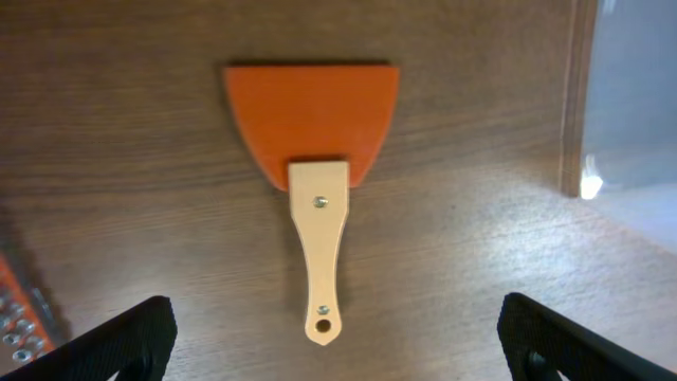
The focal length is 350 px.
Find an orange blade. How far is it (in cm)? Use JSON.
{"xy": [313, 110], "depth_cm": 19.4}
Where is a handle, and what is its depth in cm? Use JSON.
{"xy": [318, 179], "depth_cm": 19.8}
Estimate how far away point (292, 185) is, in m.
0.20
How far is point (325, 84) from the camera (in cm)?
19.3
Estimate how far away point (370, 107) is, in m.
0.20
